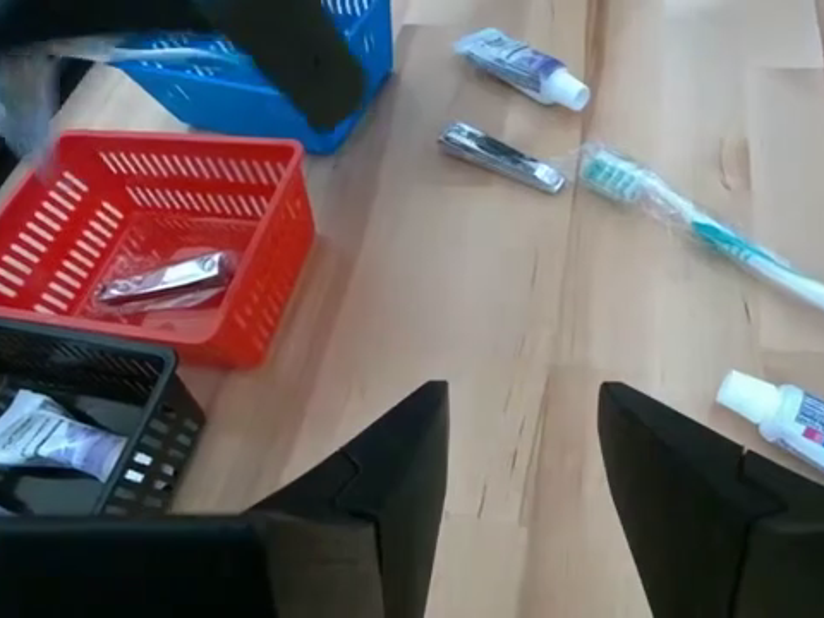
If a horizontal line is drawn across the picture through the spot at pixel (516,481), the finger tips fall above it.
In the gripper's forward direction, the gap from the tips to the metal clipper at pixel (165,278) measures 19 centimeters.
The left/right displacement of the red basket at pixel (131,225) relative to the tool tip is 22 centimeters to the left.
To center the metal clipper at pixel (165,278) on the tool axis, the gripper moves 18 centimeters to the left and 3 centimeters down.
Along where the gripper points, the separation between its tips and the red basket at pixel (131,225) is 23 centimeters.
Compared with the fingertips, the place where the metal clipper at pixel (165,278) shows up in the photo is higher.
